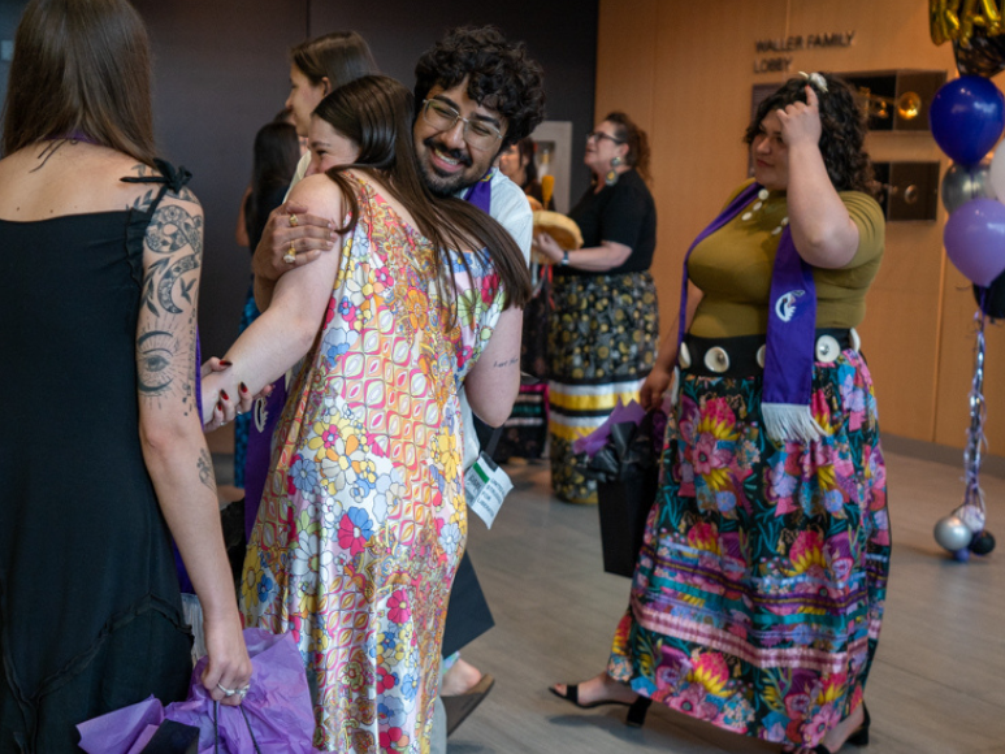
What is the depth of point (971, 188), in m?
4.797
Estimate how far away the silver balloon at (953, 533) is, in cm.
478.1
